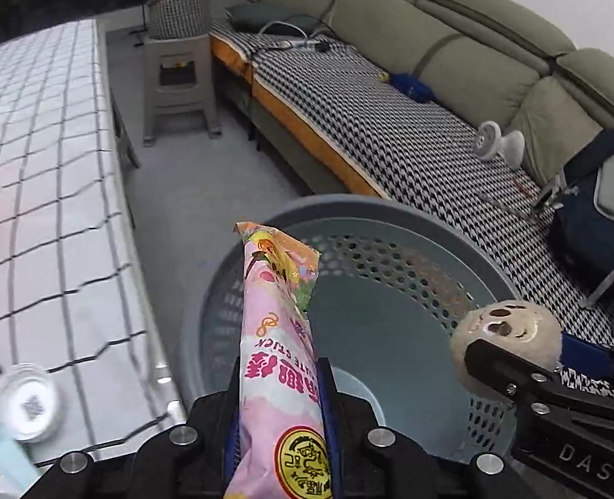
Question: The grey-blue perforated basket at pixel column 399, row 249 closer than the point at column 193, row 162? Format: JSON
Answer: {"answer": true}

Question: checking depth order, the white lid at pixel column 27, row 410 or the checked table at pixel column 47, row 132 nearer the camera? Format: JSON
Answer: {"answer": "white lid"}

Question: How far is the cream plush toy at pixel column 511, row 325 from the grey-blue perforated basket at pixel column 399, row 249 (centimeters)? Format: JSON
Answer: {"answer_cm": 16.9}

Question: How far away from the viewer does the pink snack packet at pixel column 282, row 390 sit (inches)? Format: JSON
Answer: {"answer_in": 3.3}

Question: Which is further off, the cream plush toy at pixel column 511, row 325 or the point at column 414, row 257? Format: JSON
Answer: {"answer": "point at column 414, row 257"}

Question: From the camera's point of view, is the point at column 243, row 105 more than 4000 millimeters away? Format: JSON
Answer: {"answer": false}

